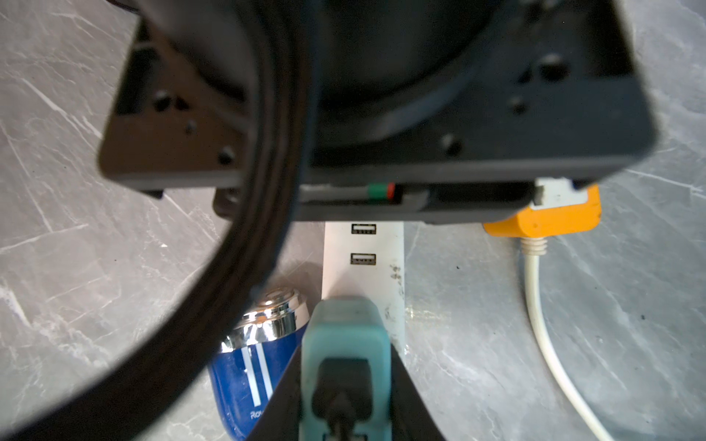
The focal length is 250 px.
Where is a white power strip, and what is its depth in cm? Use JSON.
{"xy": [364, 247], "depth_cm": 12.3}
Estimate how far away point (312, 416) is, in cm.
7.1
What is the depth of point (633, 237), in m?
0.17
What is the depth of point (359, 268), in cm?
12.1
